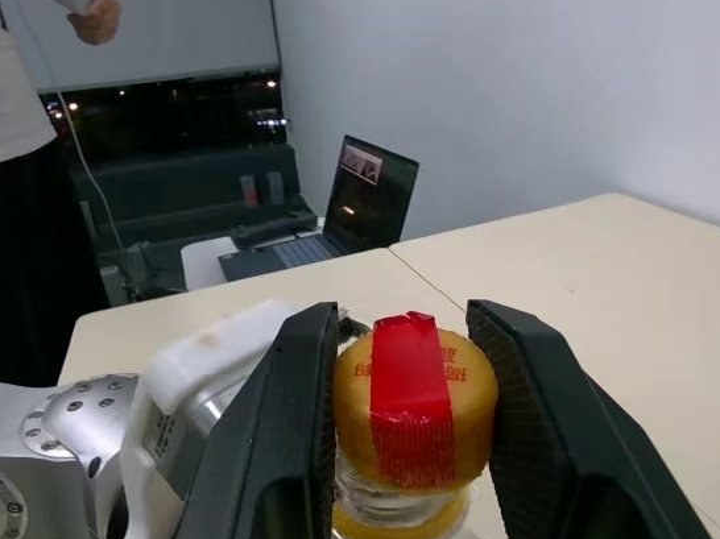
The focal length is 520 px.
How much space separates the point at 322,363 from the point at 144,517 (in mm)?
105

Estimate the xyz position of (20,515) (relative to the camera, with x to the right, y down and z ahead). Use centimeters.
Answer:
(-12.4, 9.0, 18.5)

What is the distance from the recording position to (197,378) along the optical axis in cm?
11.4

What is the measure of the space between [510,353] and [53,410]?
19.0 cm

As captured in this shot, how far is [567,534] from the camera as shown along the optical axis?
2.53 inches

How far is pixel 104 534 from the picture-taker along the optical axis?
0.577 ft

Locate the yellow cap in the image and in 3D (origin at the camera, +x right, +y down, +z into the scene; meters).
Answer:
[413, 407], at (0.007, 0.020, 0.074)

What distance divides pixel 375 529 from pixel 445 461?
3.0cm

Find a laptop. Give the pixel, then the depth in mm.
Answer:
(332, 216), 1017 mm

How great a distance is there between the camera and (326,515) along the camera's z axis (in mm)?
65

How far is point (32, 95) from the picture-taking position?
0.81 metres

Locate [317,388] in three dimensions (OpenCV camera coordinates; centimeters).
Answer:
(-0.6, 1.6, 6.9)

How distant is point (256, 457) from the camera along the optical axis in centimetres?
6.1

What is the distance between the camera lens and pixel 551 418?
65 millimetres

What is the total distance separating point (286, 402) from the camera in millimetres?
67

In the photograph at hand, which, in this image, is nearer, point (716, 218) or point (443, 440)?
point (443, 440)

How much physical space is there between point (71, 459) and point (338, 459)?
13.9 cm

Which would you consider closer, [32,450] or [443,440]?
[443,440]

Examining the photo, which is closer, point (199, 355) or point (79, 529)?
point (199, 355)
